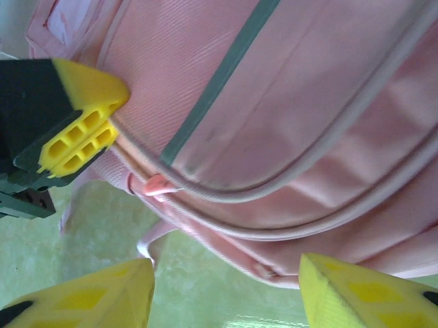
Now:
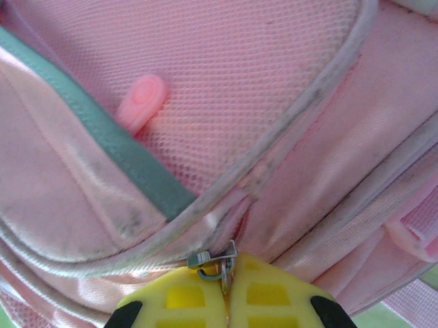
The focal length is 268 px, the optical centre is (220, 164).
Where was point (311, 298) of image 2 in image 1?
on the gripper
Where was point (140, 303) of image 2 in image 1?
on the gripper
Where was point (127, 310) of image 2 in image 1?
on the gripper
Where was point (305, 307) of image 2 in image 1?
on the gripper
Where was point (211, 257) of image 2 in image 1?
moved
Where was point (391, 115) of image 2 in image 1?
out of view
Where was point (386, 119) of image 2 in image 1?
out of view
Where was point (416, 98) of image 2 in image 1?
out of view
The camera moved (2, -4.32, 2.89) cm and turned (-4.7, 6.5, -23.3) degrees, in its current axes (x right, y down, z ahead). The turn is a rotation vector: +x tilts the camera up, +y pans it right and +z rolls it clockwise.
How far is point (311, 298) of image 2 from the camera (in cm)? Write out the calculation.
In image 1: it moves with the camera, so can't triangulate
Estimated depth ≈ 6.2 cm
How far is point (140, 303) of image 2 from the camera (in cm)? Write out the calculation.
In image 1: it moves with the camera, so can't triangulate
Estimated depth ≈ 6.2 cm
